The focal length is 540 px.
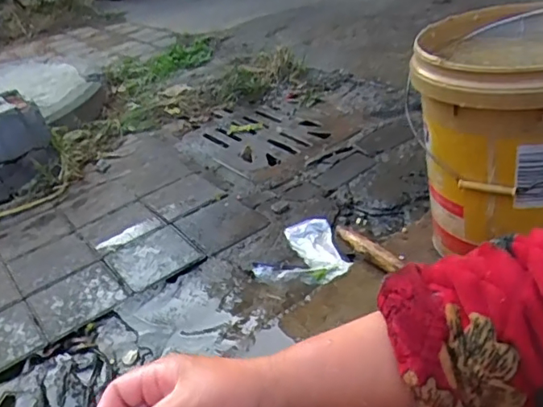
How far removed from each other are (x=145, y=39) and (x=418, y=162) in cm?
168.0

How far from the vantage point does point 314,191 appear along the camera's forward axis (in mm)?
1445

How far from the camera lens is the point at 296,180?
1.500 meters

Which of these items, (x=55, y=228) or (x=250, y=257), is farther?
(x=55, y=228)

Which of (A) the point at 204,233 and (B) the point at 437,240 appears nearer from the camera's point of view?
(B) the point at 437,240

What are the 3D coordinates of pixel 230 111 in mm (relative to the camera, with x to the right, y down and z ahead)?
(-146, -324, 1882)

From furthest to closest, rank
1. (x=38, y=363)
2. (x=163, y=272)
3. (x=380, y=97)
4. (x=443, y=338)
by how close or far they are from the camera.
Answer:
(x=380, y=97) > (x=163, y=272) > (x=38, y=363) > (x=443, y=338)

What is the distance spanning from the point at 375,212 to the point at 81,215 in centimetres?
81.5

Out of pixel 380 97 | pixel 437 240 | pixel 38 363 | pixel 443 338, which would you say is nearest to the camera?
pixel 443 338

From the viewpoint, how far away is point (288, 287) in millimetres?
1175

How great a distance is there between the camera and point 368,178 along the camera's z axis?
1452 mm

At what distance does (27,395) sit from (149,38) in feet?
6.538

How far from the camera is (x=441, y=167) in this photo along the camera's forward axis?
803mm

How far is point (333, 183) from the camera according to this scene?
1466 millimetres

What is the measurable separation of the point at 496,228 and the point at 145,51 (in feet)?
6.816

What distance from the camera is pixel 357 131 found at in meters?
1.665

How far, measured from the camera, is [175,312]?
113.3cm

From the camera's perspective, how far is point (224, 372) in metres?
0.333

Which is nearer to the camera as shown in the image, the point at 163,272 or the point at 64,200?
the point at 163,272

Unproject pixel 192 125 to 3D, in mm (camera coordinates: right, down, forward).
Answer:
(-279, -276, 1883)

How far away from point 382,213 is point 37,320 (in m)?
0.846

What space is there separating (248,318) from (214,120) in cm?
95.0

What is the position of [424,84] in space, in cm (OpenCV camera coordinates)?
(21.2, -16.5, 73.9)
